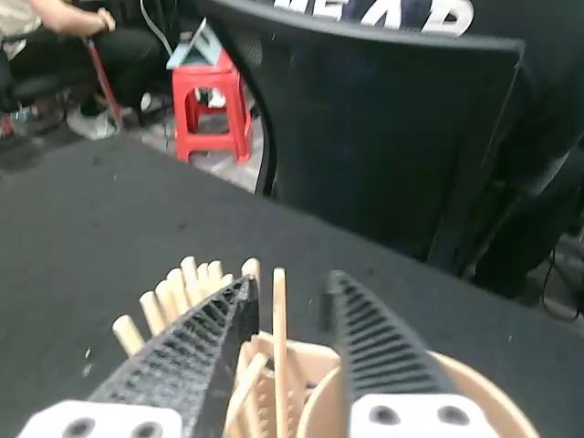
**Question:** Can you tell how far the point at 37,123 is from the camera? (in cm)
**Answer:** 185.4 cm

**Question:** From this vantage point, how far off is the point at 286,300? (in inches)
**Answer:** 14.8 in

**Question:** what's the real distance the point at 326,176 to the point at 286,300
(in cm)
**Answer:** 21.8 cm

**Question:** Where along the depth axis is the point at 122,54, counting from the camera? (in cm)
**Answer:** 159.8 cm

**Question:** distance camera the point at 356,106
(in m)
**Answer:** 0.448 m

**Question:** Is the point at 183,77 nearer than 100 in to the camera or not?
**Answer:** yes

